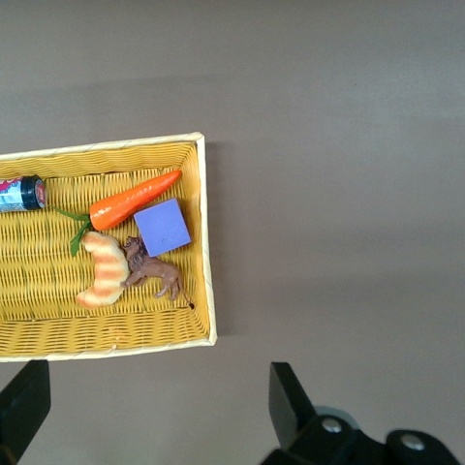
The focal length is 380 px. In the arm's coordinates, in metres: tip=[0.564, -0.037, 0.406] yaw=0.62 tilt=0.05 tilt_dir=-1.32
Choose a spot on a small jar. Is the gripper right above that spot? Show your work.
Small jar: at (18, 194)
Where the gripper would land: (182, 237)
Gap right in the image ≈ -0.219 m
Gap up in the image ≈ 0.059 m
Image right, in the arm's axes = (cos(yaw), sin(yaw)) = (cos(0.62), sin(0.62)) = (0.814, 0.581)
Image up, in the arm's axes = (-sin(yaw), cos(yaw)) = (-0.581, 0.814)
Move = gap right × image right + gap up × image up = -0.219 × (0.814, 0.581) + 0.059 × (-0.581, 0.814) = (-0.213, -0.079) m
Goal = tip + move = (0.564, -0.037) + (-0.213, -0.079) = (0.351, -0.116) m
Distance to move = √((-0.213)² + (-0.079)²) = 0.227 m
Lined up (within 0.02 m)? 0.227 ≥ 0.02, so no
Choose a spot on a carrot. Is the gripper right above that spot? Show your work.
Carrot: at (113, 208)
Where the gripper would land: (182, 237)
Gap right in the image ≈ -0.095 m
Gap up in the image ≈ 0.036 m
Image right, in the arm's axes = (cos(yaw), sin(yaw)) = (cos(0.62), sin(0.62)) = (0.814, 0.581)
Image up, in the arm's axes = (-sin(yaw), cos(yaw)) = (-0.581, 0.814)
Move = gap right × image right + gap up × image up = -0.095 × (0.814, 0.581) + 0.036 × (-0.581, 0.814) = (-0.098, -0.026) m
Goal = tip + move = (0.564, -0.037) + (-0.098, -0.026) = (0.466, -0.063) m
Distance to move = √((-0.098)² + (-0.026)²) = 0.101 m
Lined up (within 0.02 m)? 0.101 ≥ 0.02, so no
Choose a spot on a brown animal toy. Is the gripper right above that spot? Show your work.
Brown animal toy: at (145, 266)
Where the gripper would land: (182, 237)
Gap right in the image ≈ -0.054 m
Gap up in the image ≈ -0.048 m
Image right, in the arm's axes = (cos(yaw), sin(yaw)) = (cos(0.62), sin(0.62)) = (0.814, 0.581)
Image up, in the arm's axes = (-sin(yaw), cos(yaw)) = (-0.581, 0.814)
Move = gap right × image right + gap up × image up = -0.054 × (0.814, 0.581) + (-0.048) × (-0.581, 0.814) = (-0.016, -0.070) m
Goal = tip + move = (0.564, -0.037) + (-0.016, -0.070) = (0.548, -0.107) m
Distance to move = √((-0.016)² + (-0.070)²) = 0.072 m
Lined up (within 0.02 m)? 0.072 ≥ 0.02, so no
